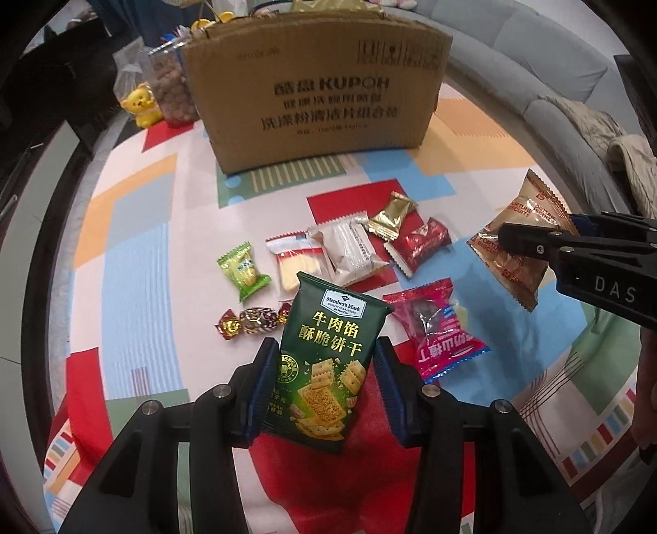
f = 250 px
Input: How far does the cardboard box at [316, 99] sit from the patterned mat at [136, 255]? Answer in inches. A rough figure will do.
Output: They're about 9 in apart.
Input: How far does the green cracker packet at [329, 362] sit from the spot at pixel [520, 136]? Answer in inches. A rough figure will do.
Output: They're about 41 in apart.
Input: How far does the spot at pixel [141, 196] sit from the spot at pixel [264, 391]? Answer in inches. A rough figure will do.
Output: They're about 12 in apart.
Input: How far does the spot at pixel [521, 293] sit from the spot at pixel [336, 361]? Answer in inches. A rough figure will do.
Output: They're about 5 in apart.
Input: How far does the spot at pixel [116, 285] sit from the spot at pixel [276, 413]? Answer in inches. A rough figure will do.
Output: They're about 9 in apart.
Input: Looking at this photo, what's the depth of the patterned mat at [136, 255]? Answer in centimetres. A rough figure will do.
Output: The depth is 21 cm.
